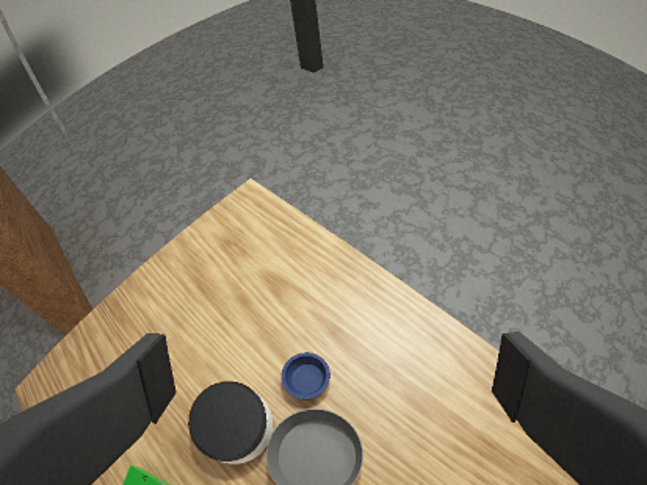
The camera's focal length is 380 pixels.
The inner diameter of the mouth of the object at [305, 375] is 44 mm.
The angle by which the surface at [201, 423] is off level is 0°.
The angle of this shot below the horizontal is 52°.
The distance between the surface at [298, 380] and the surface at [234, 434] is 93 mm.
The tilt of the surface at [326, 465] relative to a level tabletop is 0°.
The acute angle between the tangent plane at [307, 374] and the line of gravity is 89°.
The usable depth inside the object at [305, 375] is 12 mm.
